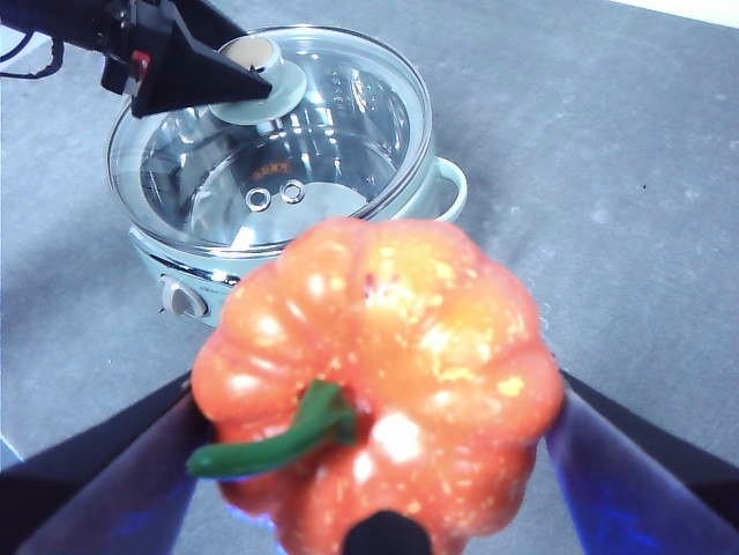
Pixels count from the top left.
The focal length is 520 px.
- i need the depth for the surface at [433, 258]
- Close to 10.1 centimetres.
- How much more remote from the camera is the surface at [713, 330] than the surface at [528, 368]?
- It's 31.0 centimetres deeper.
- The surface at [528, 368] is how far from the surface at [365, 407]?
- Best guess: 3.2 centimetres.
